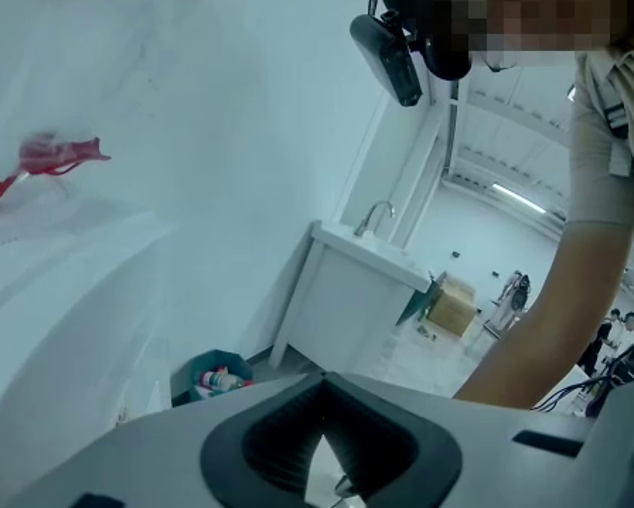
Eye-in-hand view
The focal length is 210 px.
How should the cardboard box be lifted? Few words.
Support the bottom with both hands.

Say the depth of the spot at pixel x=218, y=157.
The spot at pixel x=218, y=157 appears at a camera distance of 0.44m.

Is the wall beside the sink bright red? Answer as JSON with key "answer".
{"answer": "no"}

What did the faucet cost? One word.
Unknown

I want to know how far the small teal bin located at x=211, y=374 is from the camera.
In camera coordinates, the small teal bin located at x=211, y=374 has a depth of 0.63m.

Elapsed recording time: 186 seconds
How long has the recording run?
The recording has run for 186 seconds.

